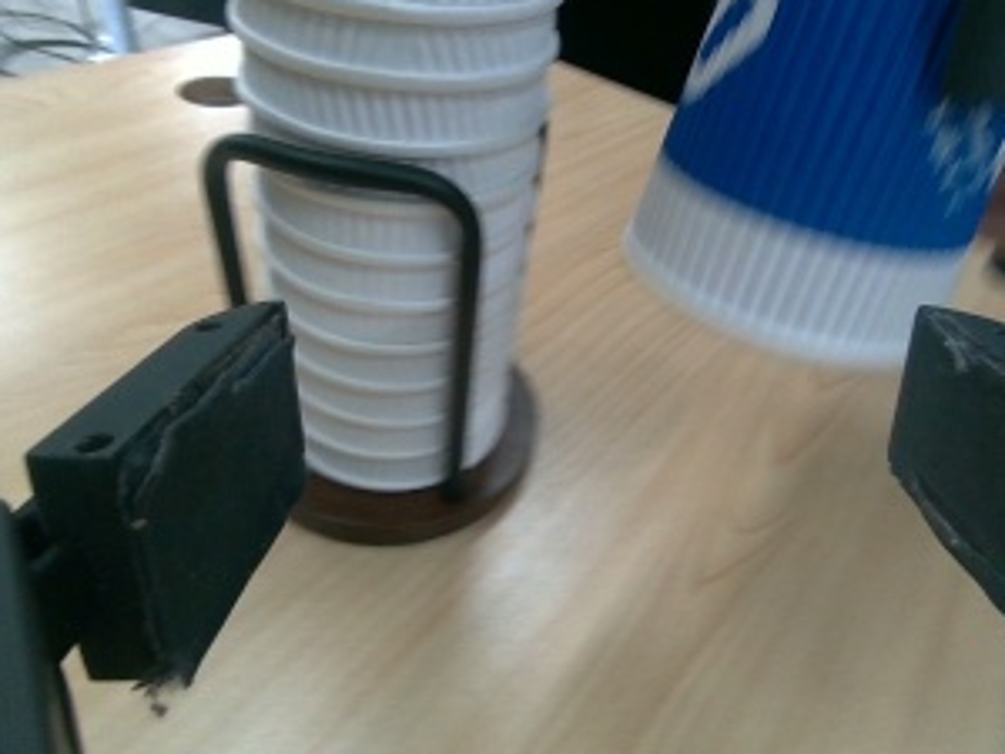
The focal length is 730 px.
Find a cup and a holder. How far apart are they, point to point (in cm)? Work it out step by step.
Cup: at (825, 169), depth ~ 13.4 cm
Holder: at (353, 514), depth ~ 23.0 cm
Offset across the image ~ 14.2 cm
Depth offset = 23.0 - 13.4 = 9.6 cm
Distance = sqrt(offset across the image**2 + depth offset**2) = sqrt(14.2**2 + 9.6**2) = 17.1 cm
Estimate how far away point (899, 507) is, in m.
0.281
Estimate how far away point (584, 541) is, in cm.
24.8
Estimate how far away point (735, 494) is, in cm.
27.4
